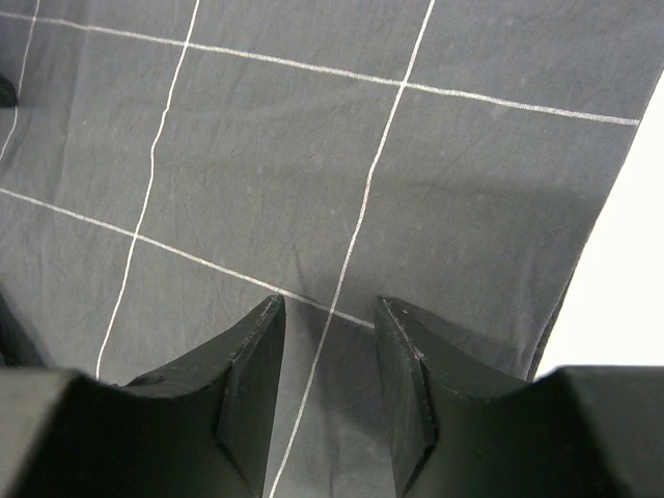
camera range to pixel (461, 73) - 141 mm
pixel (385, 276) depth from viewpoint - 152 mm
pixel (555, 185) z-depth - 132 mm
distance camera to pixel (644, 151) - 124 mm
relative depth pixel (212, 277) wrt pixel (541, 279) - 39 mm
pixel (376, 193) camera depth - 152 mm
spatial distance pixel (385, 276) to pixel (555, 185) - 64 mm
